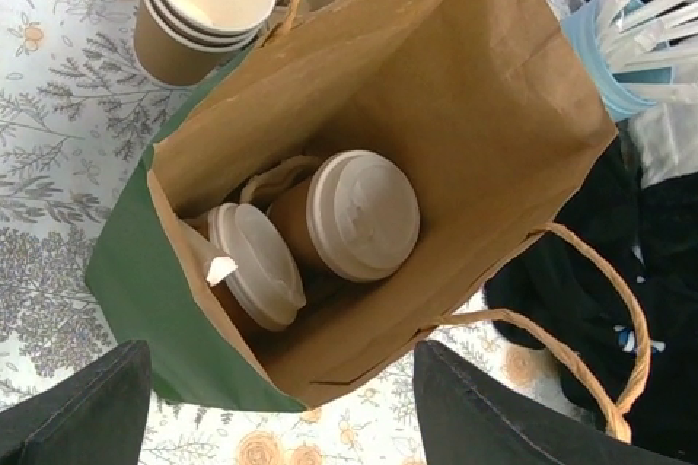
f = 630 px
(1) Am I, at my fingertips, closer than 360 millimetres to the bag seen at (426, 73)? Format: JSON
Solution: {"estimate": true}
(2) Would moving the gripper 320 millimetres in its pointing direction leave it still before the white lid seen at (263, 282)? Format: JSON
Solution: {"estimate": false}
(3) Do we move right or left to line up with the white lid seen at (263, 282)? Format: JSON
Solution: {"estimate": "left"}
